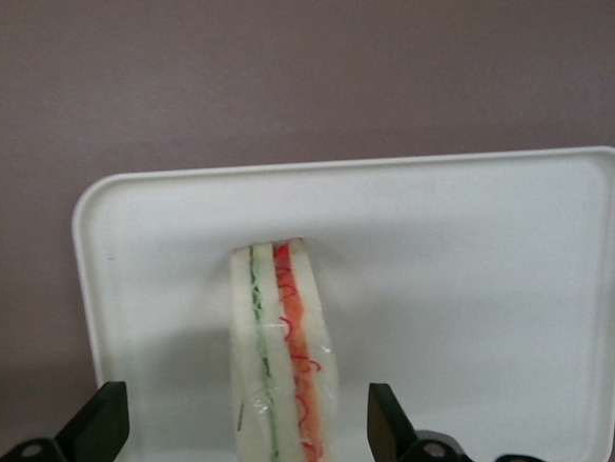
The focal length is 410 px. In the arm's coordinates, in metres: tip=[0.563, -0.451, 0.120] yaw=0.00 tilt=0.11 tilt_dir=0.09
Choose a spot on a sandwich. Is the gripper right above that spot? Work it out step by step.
Sandwich: pixel (284, 368)
Where the gripper would land: (247, 343)
Offset right in the picture ≈ 0.018 m
Offset up in the picture ≈ -0.010 m
Picture right, in the arm's axes = (cos(yaw), sin(yaw)) = (cos(0.00), sin(0.00)) = (1.000, 0.000)
Picture up, in the arm's axes = (-sin(yaw), cos(yaw)) = (0.000, 1.000)
Move = offset right × picture right + offset up × picture up = 0.018 × (1.000, 0.000) + (-0.010) × (0.000, 1.000) = (0.018, -0.010) m
Goal = tip + move = (0.563, -0.451) + (0.018, -0.010) = (0.581, -0.461) m
Distance to move = √(0.018² + (-0.010)²) = 0.021 m
Lined up (within 0.02 m)? 0.021 ≥ 0.02, so no
